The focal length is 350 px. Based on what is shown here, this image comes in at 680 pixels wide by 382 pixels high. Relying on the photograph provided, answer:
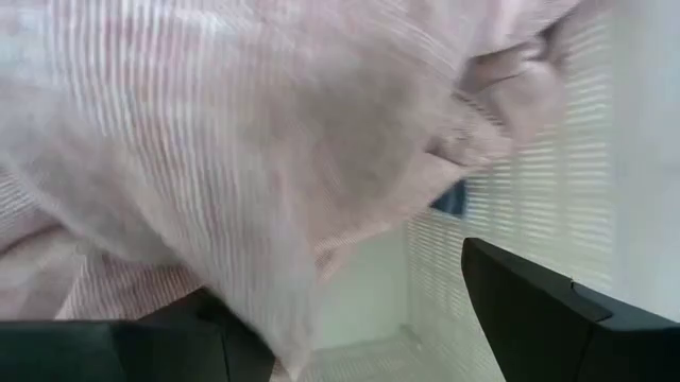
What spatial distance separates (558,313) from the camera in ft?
0.21

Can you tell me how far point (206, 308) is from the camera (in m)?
0.06

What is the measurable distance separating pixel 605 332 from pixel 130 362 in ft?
0.23

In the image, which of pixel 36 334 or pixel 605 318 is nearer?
pixel 36 334

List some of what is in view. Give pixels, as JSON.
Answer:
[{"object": "pink shirt", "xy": [270, 317]}]

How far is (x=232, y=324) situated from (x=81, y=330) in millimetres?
35

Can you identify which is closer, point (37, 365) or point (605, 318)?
point (37, 365)

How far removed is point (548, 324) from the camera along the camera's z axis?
0.07 m

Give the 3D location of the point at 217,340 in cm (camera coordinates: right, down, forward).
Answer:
(-2.3, 2.6, 6.2)

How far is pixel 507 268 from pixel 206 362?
67mm

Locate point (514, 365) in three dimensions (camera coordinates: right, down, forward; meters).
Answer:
(0.040, 0.040, 0.079)

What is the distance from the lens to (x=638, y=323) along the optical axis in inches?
2.25

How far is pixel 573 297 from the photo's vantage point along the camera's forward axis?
0.07 m

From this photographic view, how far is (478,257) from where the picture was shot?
9.3 centimetres

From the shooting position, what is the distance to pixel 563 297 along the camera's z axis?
0.217 feet

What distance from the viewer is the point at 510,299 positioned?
3.13 inches

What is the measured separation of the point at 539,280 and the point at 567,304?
10 millimetres
